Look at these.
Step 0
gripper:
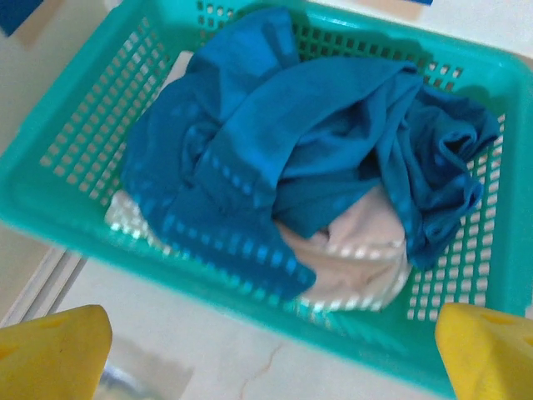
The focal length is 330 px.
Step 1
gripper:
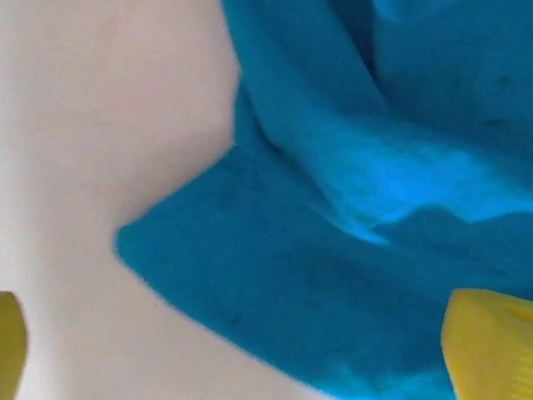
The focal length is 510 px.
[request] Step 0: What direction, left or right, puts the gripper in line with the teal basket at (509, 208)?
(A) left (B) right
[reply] B
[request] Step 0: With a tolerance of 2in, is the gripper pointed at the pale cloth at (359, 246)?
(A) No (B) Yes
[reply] A
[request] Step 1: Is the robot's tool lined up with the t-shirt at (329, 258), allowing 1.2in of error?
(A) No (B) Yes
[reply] A
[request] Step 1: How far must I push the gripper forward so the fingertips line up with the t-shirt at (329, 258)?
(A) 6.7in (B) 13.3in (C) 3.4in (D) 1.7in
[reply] C
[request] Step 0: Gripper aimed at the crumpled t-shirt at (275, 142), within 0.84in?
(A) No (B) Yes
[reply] B
